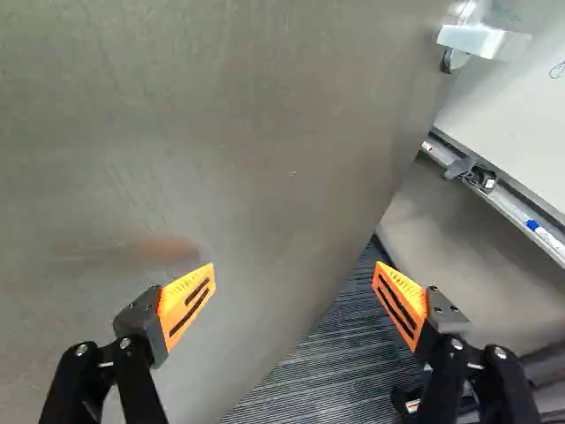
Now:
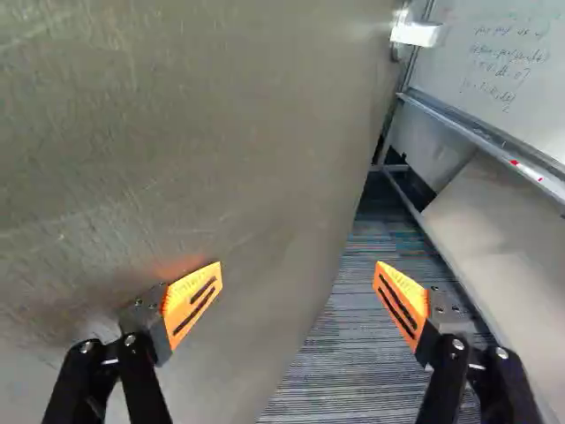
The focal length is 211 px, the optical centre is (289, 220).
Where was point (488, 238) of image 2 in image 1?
[405, 206]
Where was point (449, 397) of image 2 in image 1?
on the gripper
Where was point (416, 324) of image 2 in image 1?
on the gripper
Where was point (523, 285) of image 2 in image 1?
[429, 242]
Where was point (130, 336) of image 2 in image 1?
on the gripper
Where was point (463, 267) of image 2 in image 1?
[389, 233]
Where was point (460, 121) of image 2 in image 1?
hidden
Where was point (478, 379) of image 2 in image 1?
on the gripper
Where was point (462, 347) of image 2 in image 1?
on the gripper
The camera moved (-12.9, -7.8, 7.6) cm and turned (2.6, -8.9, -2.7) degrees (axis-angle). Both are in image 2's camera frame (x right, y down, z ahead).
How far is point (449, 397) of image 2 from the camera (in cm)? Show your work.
In image 1: it moves with the camera, so can't triangulate
Estimated depth ≈ 8.2 cm
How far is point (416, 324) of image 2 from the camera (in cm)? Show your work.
In image 1: it moves with the camera, so can't triangulate
Estimated depth ≈ 12.1 cm
